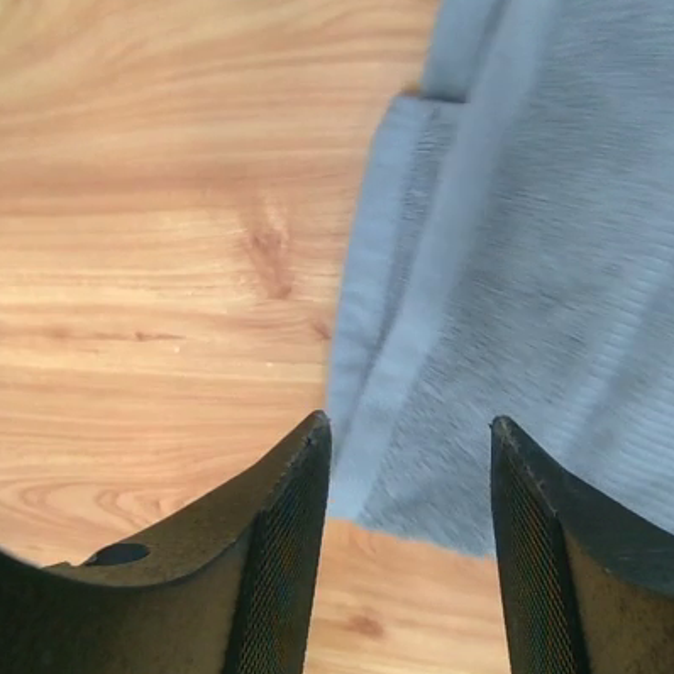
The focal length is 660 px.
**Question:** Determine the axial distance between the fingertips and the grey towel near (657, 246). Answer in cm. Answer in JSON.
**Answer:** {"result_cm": 7}

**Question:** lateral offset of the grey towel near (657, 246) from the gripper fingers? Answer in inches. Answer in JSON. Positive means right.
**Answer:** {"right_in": 3}

